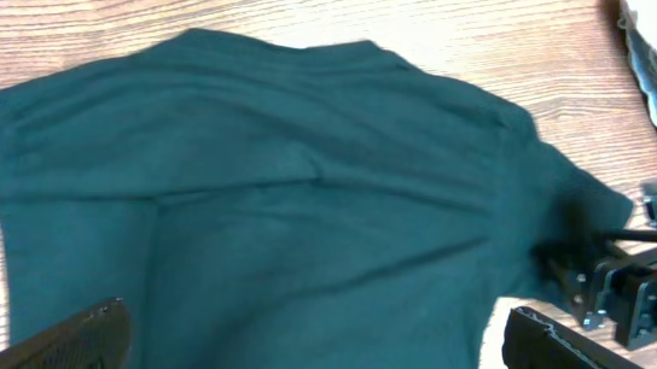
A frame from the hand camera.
Question: Tell me how far it is between the spot at pixel 349,162 and the spot at pixel 496,267. [cm]
Answer: 17.9

Question: Would the spot at pixel 268,334 be more than 20 cm from the camera in this shot?
Answer: Yes.

Question: Let me know whether the spot at pixel 349,162 is farther from the camera than 17 cm.
Answer: Yes.

Question: Which has the larger depth value, the spot at pixel 496,267 or the spot at pixel 134,244?
Answer: spot at pixel 496,267

Question: Which of these is closer to the viewer: the spot at pixel 133,316 or the spot at pixel 569,168?
Answer: spot at pixel 133,316

Question: Guess how far the spot at pixel 310,69 is from the lens. [cm]
Answer: 37.7

Question: How far is the spot at pixel 133,316 away from the spot at pixel 268,334? [cm]
Answer: 11.3

